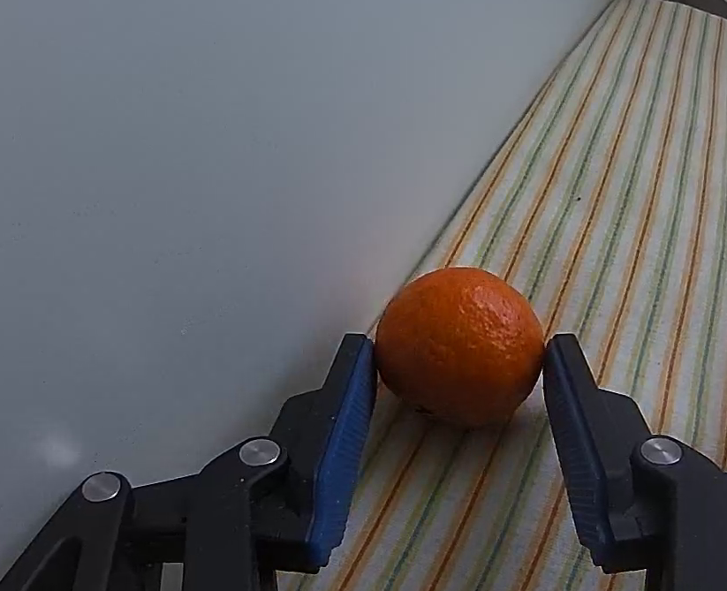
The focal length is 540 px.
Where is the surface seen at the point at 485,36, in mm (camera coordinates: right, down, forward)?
(33, -72, 137)

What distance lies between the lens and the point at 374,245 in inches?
5.26

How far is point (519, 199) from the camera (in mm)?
169

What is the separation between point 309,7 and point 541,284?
103 mm

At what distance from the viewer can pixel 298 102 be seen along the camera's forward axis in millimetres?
88

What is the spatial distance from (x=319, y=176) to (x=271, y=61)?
0.03m

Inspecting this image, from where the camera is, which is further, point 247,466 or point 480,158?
point 480,158

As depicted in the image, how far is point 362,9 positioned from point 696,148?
0.486ft

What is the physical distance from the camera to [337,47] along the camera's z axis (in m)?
0.09

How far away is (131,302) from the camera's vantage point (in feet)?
0.25

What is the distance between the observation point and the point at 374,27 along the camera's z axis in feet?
0.31

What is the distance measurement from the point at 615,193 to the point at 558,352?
8.4cm

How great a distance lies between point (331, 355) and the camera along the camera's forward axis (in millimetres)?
138

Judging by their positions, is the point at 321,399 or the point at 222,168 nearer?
the point at 222,168

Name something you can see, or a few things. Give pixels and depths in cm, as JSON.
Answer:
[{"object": "orange", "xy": [459, 359], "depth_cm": 11.0}, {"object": "white wall", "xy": [162, 19], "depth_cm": 5.9}, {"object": "striped cloth", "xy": [692, 170], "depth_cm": 16.4}]

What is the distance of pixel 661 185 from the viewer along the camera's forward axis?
162mm

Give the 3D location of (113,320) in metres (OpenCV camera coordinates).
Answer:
(-0.037, 0.005, 0.074)

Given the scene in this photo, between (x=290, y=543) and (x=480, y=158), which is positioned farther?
(x=480, y=158)
